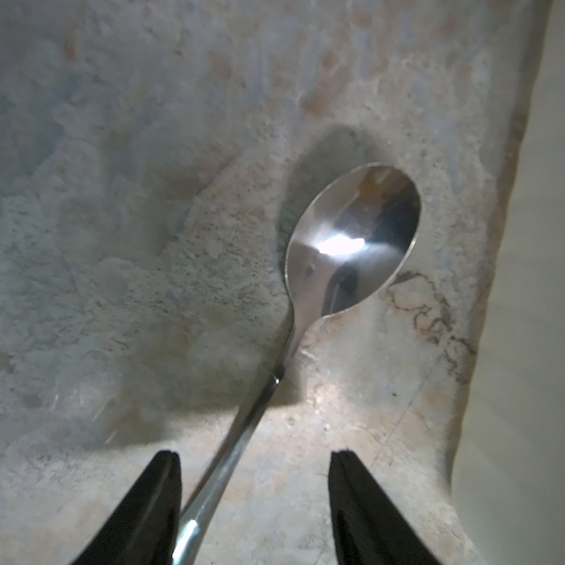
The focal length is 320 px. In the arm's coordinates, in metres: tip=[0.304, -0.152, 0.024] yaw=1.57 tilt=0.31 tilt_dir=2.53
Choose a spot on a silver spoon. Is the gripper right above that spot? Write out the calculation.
Silver spoon: pixel (351, 238)
Where the gripper would land: (247, 431)
Gap right in the image ≈ 0.031 m
Gap up in the image ≈ 0.062 m
Image right, in the arm's axes = (cos(yaw), sin(yaw)) = (cos(1.57), sin(1.57)) = (0.001, 1.000)
Image up, in the arm's axes = (-sin(yaw), cos(yaw)) = (-1.000, 0.001)
Move = gap right · image right + gap up · image up = 0.031 · (0.001, 1.000) + 0.062 · (-1.000, 0.001) = (-0.062, 0.031) m
New position = tip + move = (0.304, -0.152) + (-0.062, 0.031) = (0.242, -0.121) m
Length of the move = √((-0.062)² + 0.031²) = 0.069 m
Lined up (within 0.02 m)? 0.069 ≥ 0.02, so no
